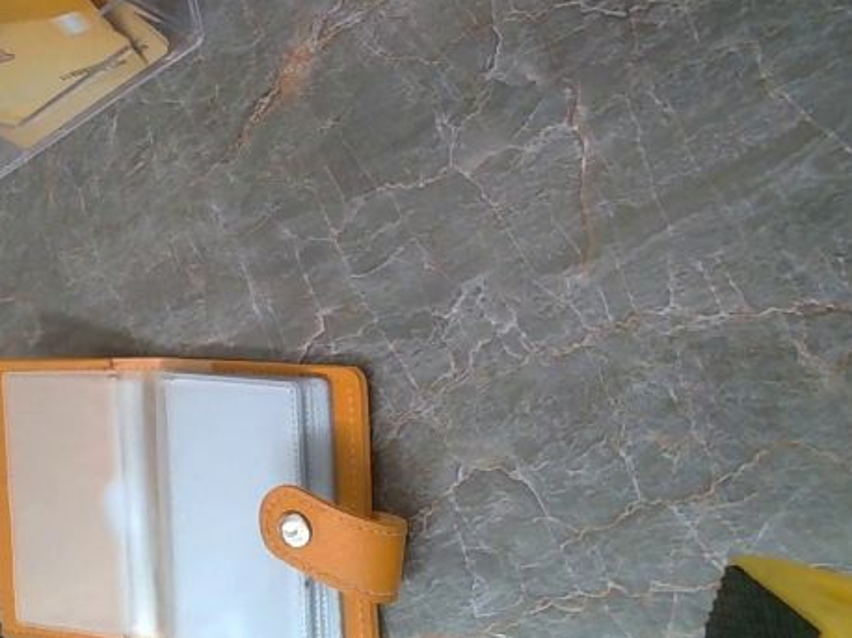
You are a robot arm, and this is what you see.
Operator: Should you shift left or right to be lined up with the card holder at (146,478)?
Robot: Left
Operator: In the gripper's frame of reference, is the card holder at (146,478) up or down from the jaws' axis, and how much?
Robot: Down by 8.3 cm
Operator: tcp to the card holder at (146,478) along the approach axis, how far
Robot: About 12.6 cm
